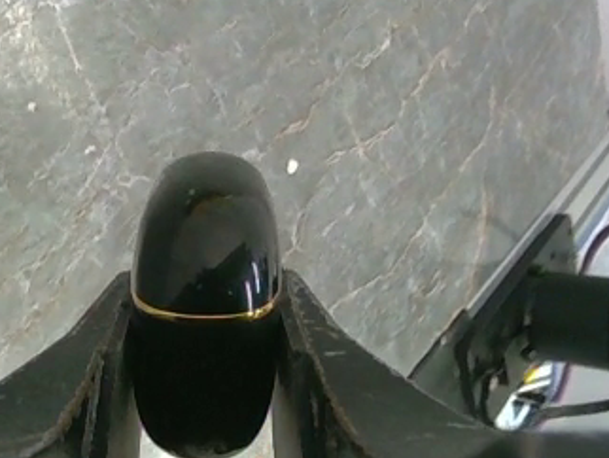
point (475,375) depth from viewpoint (centimeters): 48.4
point (369,275) z distance from camera (centimeters): 39.1
dist point (333,205) to point (12,23) (centimeters): 18.6
closer to viewer point (490,161) vs point (93,246): point (93,246)
point (458,332) distance from lens (centimeters): 47.4
distance between point (93,246) and point (458,332) (centimeters): 28.7
depth to point (12,23) (centimeters): 21.5
viewer distance to point (333,205) (centimeters): 36.1
